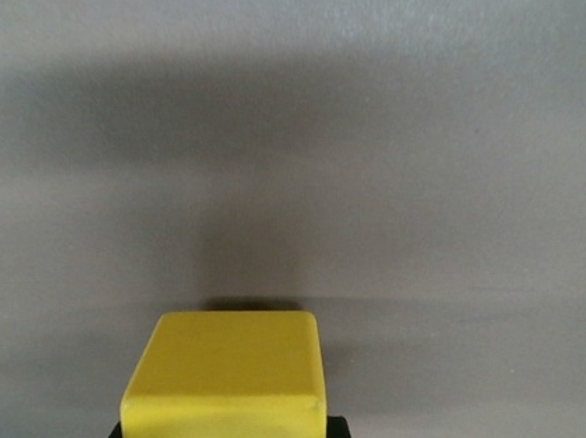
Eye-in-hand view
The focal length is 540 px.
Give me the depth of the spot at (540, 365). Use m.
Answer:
about 0.194 m
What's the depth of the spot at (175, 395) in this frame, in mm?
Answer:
about 131 mm
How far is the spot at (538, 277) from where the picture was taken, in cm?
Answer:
about 18.4 cm
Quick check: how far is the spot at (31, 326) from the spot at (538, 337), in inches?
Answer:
about 7.3 in
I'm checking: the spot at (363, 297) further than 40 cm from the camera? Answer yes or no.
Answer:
no
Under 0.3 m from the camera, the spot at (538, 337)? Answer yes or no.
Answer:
yes
